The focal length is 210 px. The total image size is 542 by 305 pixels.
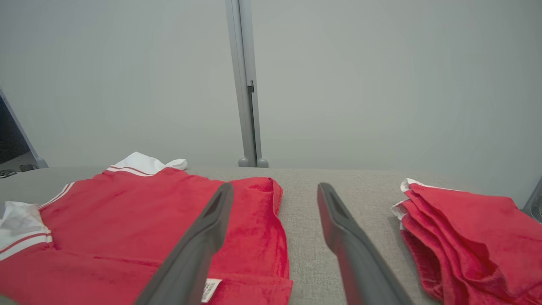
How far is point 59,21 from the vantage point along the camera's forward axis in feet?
2.152

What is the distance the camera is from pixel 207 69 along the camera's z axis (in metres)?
0.661

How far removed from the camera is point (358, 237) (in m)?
0.073

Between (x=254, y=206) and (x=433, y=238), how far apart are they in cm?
18.7

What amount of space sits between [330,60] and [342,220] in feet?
2.034

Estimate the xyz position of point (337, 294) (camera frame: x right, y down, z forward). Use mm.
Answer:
(62, 113, 184)

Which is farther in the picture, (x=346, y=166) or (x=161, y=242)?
(x=346, y=166)

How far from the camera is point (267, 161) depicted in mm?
771

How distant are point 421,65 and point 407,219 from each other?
538 millimetres

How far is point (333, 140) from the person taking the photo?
69.0cm

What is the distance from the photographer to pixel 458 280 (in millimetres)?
154

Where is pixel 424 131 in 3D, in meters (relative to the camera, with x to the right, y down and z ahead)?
(0.480, -0.110, 0.626)

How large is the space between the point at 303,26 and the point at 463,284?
631mm

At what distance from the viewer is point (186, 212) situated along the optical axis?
283 millimetres

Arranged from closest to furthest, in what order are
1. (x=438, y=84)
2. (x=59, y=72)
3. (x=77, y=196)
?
(x=77, y=196) < (x=438, y=84) < (x=59, y=72)

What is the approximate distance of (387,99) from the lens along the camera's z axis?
0.606m

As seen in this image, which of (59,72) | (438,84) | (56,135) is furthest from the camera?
(56,135)

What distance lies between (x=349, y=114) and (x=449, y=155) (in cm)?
35.0

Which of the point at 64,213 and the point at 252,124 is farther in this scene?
the point at 252,124

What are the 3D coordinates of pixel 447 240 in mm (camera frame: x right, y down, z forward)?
(158, 65, 176)

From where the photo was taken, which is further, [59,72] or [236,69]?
[59,72]

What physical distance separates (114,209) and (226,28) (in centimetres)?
56.5

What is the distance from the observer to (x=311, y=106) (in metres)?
0.655
